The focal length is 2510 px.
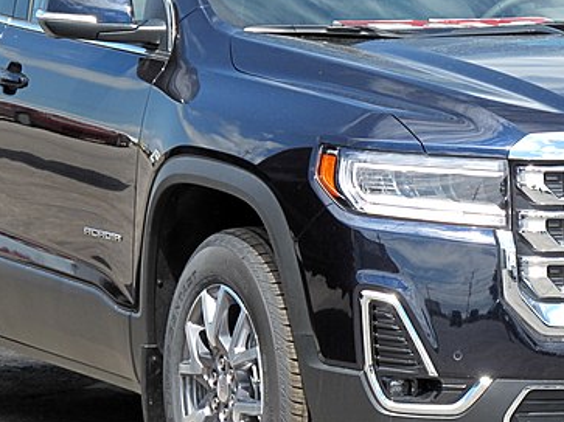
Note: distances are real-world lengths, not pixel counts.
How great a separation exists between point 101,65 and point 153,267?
0.62 m

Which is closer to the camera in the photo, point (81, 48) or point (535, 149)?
point (535, 149)

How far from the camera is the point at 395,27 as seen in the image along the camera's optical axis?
6.61 m

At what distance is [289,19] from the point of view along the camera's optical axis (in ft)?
21.7

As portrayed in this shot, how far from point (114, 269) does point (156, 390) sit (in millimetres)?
369

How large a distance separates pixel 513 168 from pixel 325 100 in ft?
1.82

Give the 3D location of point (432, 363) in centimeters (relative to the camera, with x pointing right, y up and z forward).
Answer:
(34, -35, 569)

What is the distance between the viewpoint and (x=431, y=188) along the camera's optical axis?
574 centimetres

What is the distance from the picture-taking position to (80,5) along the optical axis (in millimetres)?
6644

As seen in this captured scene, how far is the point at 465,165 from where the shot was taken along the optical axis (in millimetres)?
5709

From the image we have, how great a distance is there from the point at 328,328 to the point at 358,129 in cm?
47

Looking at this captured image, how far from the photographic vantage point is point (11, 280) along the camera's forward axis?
723 centimetres

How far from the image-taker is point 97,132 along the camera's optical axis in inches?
264

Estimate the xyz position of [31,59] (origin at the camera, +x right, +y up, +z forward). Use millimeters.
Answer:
(-704, 427, 7111)

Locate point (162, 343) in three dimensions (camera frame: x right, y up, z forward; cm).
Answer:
(-31, -35, 656)

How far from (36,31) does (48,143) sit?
411mm

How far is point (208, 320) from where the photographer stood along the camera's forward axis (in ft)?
20.6

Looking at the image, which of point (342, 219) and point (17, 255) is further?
point (17, 255)

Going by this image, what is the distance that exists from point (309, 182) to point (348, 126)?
16 centimetres

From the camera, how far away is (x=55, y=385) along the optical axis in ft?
28.9
